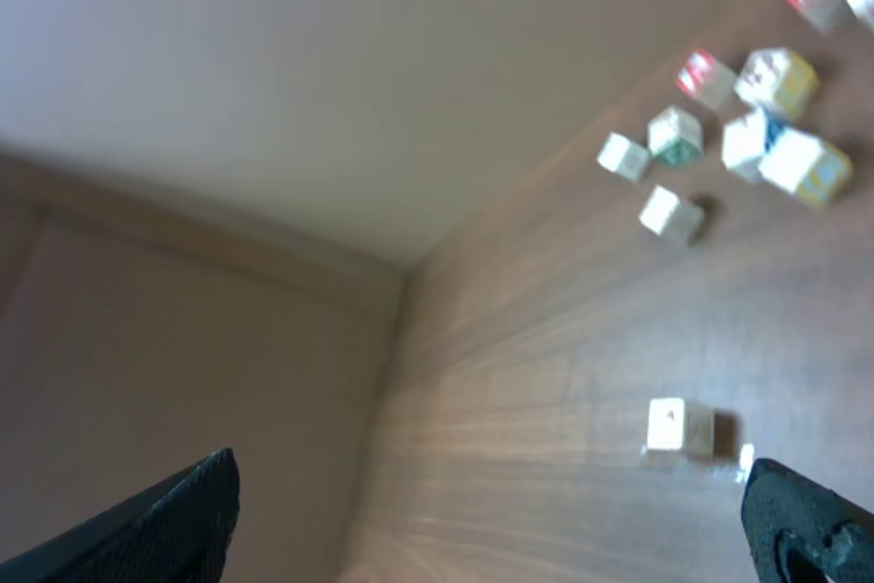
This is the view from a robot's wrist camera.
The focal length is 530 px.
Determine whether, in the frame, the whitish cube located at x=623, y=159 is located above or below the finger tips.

In the frame, the whitish cube located at x=623, y=159 is above the finger tips.

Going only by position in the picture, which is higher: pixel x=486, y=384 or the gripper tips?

In the picture, pixel x=486, y=384 appears higher than the gripper tips.

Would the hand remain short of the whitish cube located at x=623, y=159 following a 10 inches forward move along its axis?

yes

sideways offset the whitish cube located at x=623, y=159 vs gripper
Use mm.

Just about 118 millimetres to the right.

